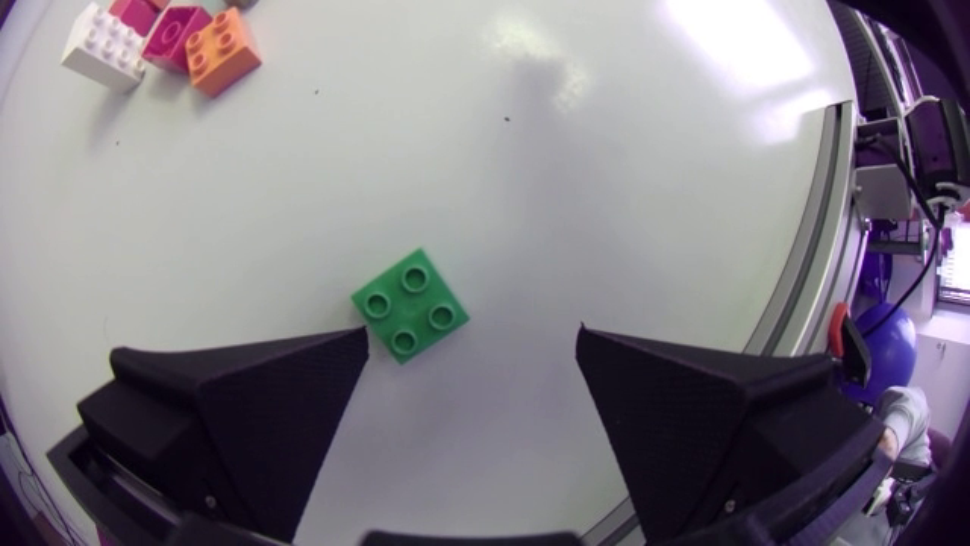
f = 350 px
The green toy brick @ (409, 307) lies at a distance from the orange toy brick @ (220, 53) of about 13.9 cm.
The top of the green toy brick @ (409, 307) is 2.2 cm above the table.
